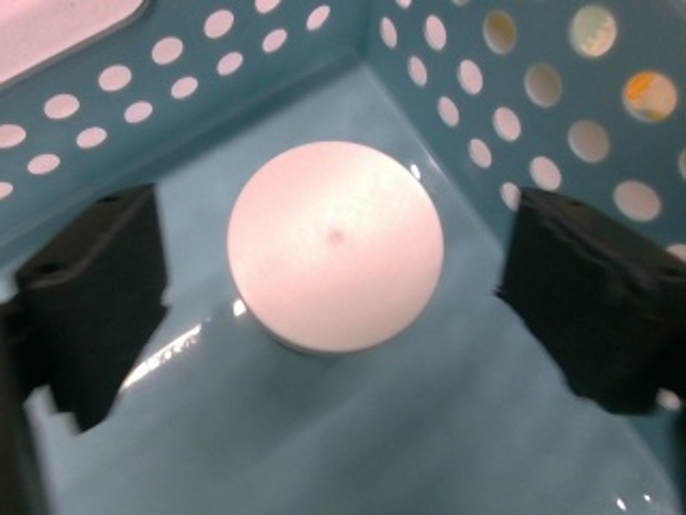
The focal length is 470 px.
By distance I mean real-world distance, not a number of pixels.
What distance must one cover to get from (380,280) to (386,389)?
6.0cm

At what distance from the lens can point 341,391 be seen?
0.134 m

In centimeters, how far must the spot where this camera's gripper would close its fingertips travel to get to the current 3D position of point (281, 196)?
2.3

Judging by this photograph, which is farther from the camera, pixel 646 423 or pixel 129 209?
pixel 646 423

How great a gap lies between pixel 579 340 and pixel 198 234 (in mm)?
106

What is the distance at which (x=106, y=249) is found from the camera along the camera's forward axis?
7.1cm

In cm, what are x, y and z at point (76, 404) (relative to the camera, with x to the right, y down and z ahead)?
(-4.1, 2.3, 6.8)

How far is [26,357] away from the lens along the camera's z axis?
63 mm

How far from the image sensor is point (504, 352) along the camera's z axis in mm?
141

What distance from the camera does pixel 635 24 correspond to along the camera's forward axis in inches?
3.13

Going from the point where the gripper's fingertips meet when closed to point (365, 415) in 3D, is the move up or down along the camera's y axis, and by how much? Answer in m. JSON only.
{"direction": "down", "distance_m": 0.049}

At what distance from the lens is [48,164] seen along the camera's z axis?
0.403ft

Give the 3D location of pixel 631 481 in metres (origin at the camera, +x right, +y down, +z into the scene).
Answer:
(0.080, 0.062, 0.136)

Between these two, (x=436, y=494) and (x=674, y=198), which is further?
(x=436, y=494)

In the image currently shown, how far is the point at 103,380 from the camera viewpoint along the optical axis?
2.85 inches

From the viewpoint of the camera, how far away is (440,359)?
5.45 inches

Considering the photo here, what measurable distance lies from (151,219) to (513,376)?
109 millimetres

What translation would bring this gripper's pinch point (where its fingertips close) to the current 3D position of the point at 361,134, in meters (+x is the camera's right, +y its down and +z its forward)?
(0.010, -0.035, 0.045)

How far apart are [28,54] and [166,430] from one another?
0.121m

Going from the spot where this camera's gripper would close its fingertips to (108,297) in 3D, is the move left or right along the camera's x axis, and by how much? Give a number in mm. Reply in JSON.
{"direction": "left", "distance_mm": 34}

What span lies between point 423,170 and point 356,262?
75mm

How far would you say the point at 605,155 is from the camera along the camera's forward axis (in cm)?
9.7

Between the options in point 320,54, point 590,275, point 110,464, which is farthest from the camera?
point 320,54

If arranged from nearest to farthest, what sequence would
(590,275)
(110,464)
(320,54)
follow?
(590,275), (110,464), (320,54)

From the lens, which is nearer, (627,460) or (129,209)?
(129,209)

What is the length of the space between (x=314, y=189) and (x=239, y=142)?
7.1cm

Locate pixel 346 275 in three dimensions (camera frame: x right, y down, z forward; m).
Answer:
(0.000, 0.003, 0.085)
